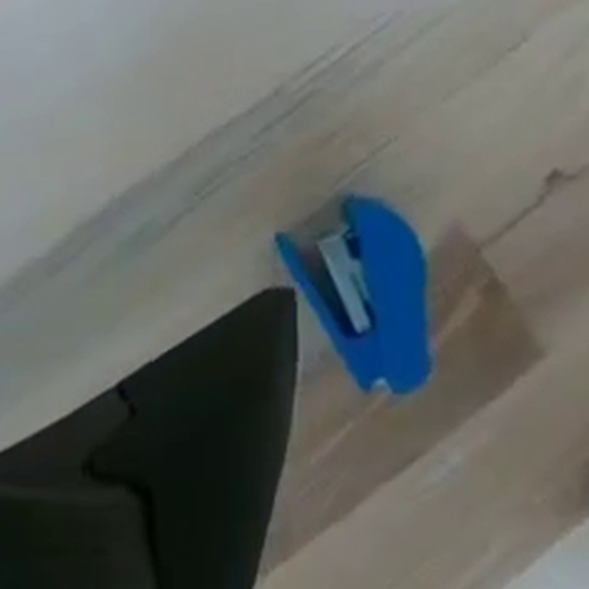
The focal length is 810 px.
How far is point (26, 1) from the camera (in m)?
0.15
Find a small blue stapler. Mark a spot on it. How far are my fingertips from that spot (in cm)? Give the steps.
Where the fingertips would meet: pixel (474, 321), depth: about 11.0 cm
Small blue stapler: pixel (363, 275), depth: about 15.9 cm
Ahead = object depth - fingertip depth = 15.9 - 11.0 = 4.9 cm
Right of the fingertips: about -1.7 cm
Down from the fingertips: about 0.0 cm
Total distance = sqrt(ahead^2 + right^2 + down^2) = sqrt(4.9^2 + (-1.7)^2 + 0.0^2) = 5.2 cm
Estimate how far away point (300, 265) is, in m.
0.16
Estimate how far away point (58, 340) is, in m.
0.16
